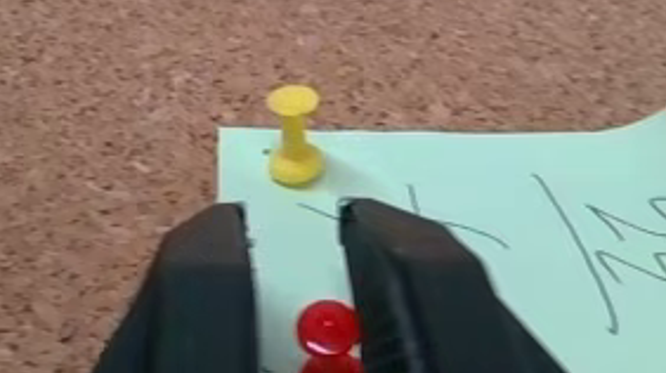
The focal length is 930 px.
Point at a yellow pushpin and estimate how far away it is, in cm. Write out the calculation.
Location: (294, 102)
Edges: (293, 85), (297, 184)
Size in the image = √((297 - 293)² + (184 - 85)²) = 99 px
Actual size ≈ 1.4 cm
Depth = focal length · actual size / size in the image = 930 · 1.4 / 99 = 13.2 cm
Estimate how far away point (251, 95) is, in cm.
14.3
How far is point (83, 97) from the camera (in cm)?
14.1
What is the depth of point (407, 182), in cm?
12.9
